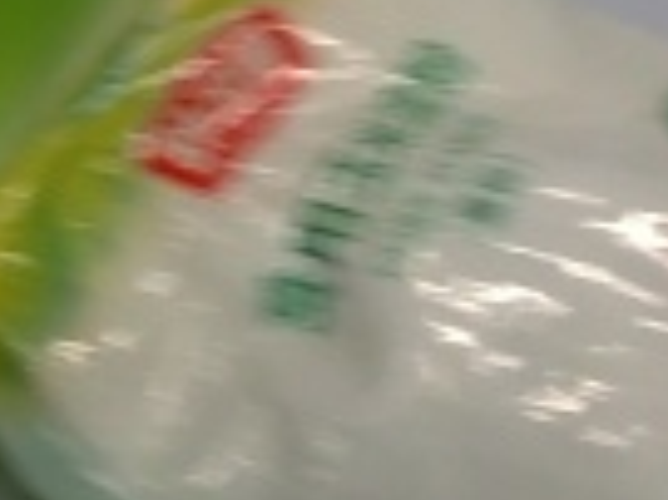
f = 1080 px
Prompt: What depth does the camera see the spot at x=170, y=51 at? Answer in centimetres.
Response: roughly 18.0 centimetres

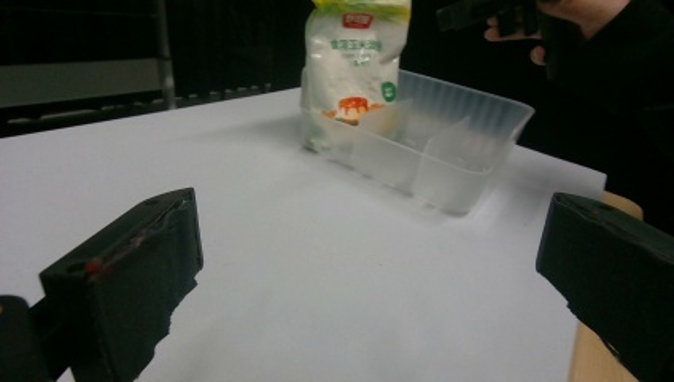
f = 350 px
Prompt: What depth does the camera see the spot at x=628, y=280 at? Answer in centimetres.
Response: roughly 6.6 centimetres

